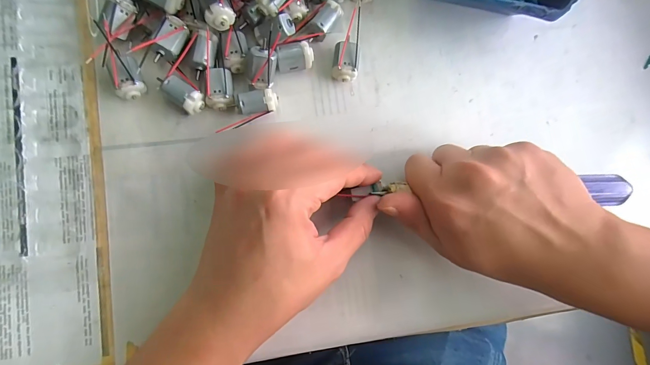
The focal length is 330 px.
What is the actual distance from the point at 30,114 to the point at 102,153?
53 millimetres

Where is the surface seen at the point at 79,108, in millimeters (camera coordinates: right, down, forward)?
(-174, -53, 232)

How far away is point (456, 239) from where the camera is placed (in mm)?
202

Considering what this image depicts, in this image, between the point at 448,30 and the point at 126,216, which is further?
the point at 448,30

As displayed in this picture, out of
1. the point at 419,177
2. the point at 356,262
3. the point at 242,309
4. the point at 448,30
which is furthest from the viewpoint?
the point at 448,30

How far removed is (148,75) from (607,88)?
1.225ft

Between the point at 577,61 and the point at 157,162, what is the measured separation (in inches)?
13.80

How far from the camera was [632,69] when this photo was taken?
287 mm

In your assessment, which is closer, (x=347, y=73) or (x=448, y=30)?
(x=347, y=73)

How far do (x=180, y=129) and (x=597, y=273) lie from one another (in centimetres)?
27.7

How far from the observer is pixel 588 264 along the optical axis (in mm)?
182

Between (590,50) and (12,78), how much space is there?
45.1 cm

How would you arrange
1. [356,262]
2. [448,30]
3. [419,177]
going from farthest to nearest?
[448,30], [356,262], [419,177]

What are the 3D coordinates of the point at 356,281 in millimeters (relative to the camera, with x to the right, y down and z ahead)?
(23, 73, 242)

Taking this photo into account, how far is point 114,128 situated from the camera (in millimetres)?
232

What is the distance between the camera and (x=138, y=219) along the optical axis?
228 millimetres

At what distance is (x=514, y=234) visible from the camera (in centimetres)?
18.9

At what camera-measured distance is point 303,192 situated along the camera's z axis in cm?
17.8

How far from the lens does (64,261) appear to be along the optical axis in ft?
0.71

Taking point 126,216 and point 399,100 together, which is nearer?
point 126,216

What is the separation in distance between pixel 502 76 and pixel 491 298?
179mm

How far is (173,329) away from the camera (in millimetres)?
186

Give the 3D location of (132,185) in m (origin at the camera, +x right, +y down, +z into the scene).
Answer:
(-0.135, 0.002, 0.230)
